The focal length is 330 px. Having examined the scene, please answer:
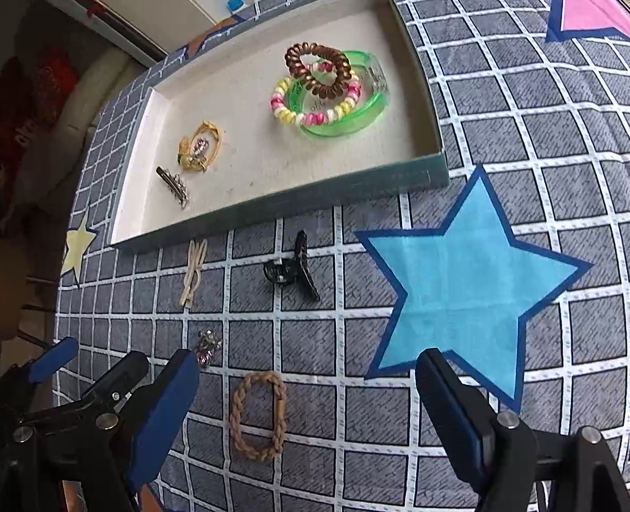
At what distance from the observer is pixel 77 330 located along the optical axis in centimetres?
33.3

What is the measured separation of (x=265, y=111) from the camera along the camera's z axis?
0.259 metres

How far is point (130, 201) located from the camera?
295 mm

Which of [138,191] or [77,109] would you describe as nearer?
[138,191]

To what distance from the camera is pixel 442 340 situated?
16.1 centimetres

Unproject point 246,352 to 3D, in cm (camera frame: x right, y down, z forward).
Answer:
(-4.7, 6.5, 21.2)

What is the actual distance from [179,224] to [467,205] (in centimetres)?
19.4

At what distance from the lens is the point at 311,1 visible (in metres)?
0.240

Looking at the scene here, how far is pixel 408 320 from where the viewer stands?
6.76 inches

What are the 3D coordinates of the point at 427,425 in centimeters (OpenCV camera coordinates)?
(6.1, 9.0, 15.1)

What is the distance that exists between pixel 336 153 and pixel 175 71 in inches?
9.64

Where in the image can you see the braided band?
(258, 417)

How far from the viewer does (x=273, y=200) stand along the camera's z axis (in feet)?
0.646

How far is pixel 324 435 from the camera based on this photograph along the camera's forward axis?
0.174 meters

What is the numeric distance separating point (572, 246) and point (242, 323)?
0.215 m

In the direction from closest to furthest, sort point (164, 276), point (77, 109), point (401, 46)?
point (401, 46) < point (164, 276) < point (77, 109)

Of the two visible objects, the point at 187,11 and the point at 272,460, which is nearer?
the point at 272,460

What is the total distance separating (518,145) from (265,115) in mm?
196
